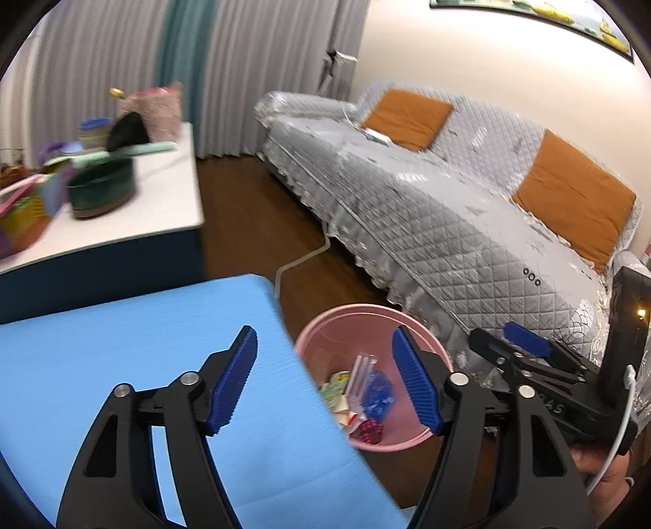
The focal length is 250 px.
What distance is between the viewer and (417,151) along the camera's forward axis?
1.142 metres

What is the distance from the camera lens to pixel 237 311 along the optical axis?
321mm

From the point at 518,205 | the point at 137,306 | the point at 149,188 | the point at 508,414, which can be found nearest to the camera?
the point at 508,414

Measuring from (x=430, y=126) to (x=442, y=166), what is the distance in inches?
13.13

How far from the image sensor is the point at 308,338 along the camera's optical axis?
0.358 m

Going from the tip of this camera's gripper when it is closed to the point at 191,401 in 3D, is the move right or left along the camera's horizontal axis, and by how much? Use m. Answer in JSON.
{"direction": "left", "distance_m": 0.045}

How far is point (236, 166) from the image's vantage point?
68.06 inches

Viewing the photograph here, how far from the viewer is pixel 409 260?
2.199 feet

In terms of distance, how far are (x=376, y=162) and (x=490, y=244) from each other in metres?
0.446

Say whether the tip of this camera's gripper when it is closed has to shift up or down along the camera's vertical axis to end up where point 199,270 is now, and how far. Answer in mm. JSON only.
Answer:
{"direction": "up", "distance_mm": 27}

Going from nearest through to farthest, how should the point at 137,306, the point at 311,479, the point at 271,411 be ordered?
the point at 311,479 < the point at 271,411 < the point at 137,306

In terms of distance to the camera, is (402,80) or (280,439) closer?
(280,439)

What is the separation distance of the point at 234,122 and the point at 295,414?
7.036 feet

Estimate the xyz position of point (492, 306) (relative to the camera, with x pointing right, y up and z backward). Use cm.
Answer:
(37.3, -9.1, -46.4)

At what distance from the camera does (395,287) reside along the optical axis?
2.416ft

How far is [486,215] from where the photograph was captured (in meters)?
0.544

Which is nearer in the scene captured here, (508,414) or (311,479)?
(508,414)

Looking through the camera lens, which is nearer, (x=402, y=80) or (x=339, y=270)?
(x=339, y=270)

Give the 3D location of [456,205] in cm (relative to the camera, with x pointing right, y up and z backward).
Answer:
(32.4, 14.9, -55.0)

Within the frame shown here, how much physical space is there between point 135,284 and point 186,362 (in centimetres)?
14.4

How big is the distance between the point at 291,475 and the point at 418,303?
58.2 centimetres

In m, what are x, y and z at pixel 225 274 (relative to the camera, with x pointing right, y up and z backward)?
(-0.346, -0.032, -0.816)

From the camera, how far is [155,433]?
16.6cm

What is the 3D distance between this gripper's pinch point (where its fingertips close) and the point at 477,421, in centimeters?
8.9

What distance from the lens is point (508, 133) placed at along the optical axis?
834mm

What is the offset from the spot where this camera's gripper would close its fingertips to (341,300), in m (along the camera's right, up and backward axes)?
(0.051, -0.082, -0.696)

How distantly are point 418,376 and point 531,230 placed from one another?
2.633 feet
